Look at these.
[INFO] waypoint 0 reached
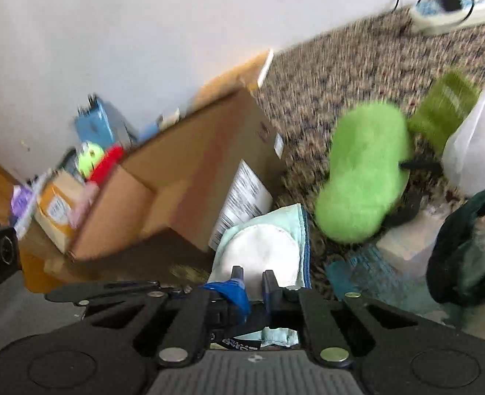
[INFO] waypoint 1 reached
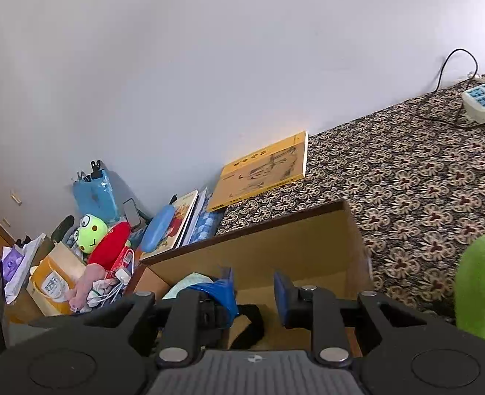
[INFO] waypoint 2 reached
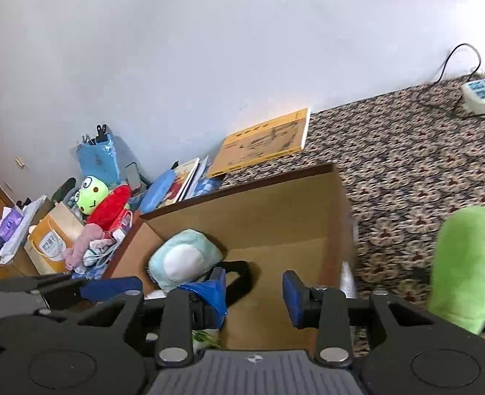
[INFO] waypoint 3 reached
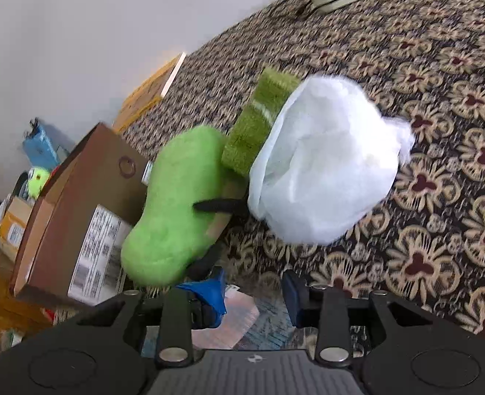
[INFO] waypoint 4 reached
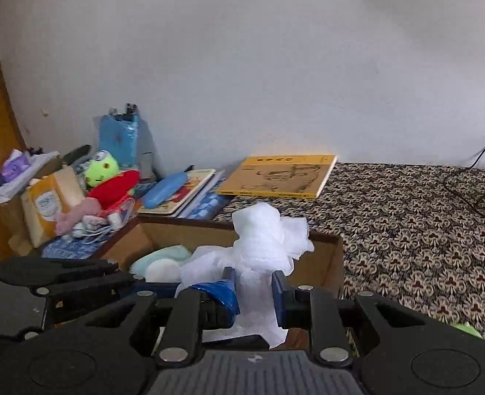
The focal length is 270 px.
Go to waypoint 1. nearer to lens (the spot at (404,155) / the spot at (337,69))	the spot at (404,155)
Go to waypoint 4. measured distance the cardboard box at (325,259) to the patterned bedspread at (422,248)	18.9cm
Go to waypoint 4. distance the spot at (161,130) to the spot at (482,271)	95.2cm
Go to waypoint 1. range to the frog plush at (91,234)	78.9cm
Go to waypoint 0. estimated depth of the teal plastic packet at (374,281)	17.1cm
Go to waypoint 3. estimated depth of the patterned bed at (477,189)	11.5cm
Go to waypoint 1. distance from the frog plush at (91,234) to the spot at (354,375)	90.6cm
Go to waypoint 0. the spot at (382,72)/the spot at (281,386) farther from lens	the spot at (382,72)
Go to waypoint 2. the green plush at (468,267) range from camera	15.6cm
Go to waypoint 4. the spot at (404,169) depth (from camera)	53.7cm
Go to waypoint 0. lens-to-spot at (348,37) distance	48.2cm
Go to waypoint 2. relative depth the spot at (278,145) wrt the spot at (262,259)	21.2cm
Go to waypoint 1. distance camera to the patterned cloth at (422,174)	34.8cm
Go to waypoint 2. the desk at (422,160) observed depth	35.0cm
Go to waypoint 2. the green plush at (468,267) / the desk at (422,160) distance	24.4cm
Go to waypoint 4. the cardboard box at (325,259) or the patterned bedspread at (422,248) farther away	the patterned bedspread
